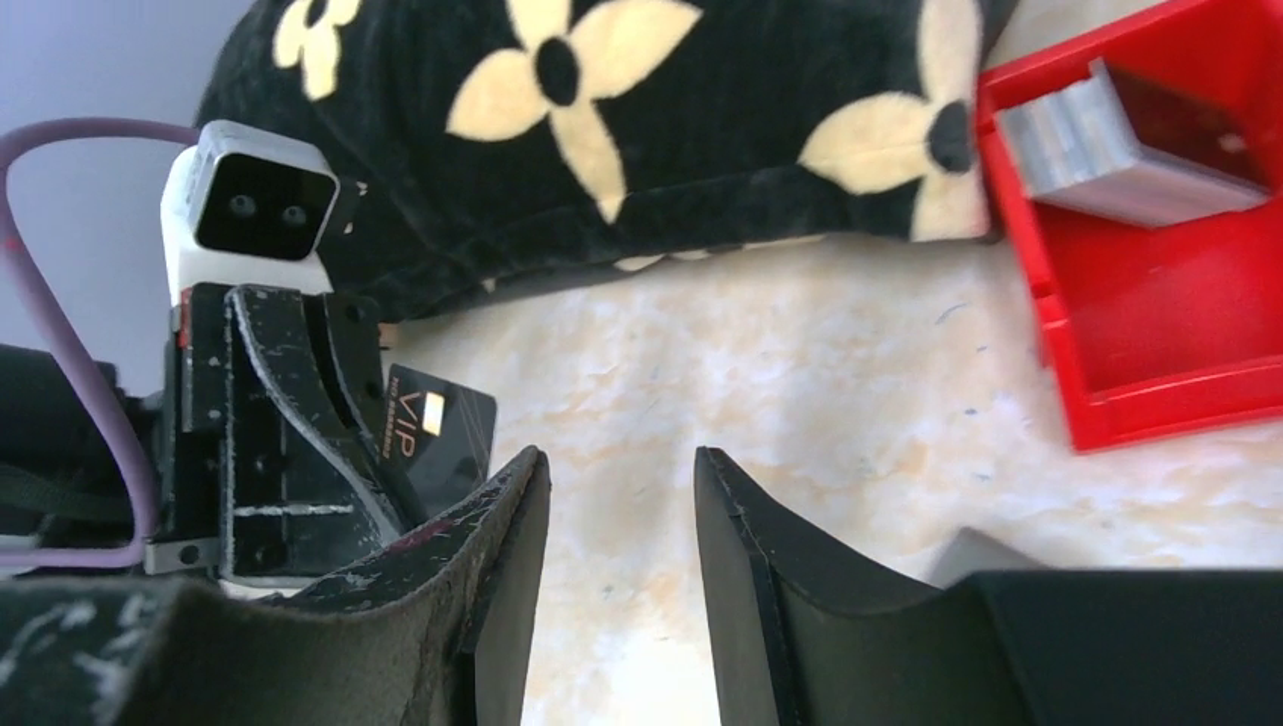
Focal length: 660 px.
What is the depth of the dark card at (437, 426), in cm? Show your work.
Real size ≈ 3.9 cm
Endpoints: (425, 508), (445, 379)
Size in the image = √((445 - 425)² + (508 - 379)²) = 131 px
Distance from the camera = focal length · real size / size in the image = 660 · 3.9 / 131 = 19.6 cm
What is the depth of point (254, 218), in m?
0.237
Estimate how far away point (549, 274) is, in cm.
50.7
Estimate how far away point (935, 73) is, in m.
0.287
